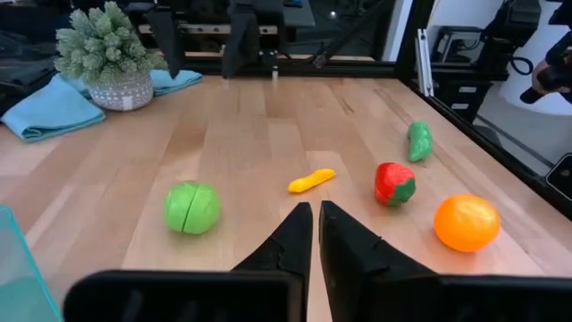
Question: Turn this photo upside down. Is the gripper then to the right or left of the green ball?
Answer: left

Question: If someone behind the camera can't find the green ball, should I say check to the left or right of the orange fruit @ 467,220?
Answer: left

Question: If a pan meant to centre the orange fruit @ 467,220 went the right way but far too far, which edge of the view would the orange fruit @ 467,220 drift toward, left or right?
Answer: left

